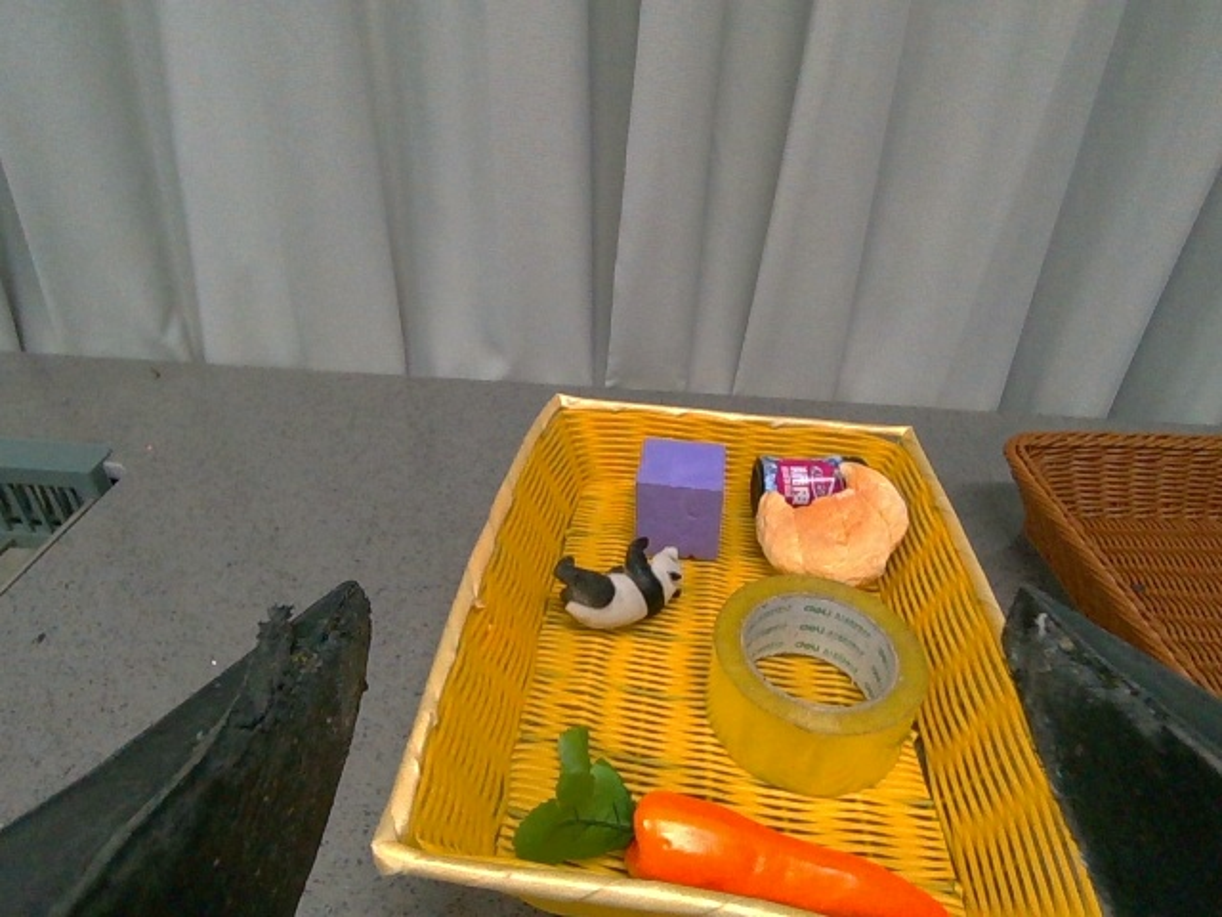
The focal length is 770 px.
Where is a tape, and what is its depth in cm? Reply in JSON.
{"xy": [816, 749], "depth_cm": 35.4}
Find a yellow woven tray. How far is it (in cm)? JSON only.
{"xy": [969, 826], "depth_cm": 35.2}
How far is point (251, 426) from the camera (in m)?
0.649
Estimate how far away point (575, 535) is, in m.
0.537
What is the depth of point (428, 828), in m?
0.297
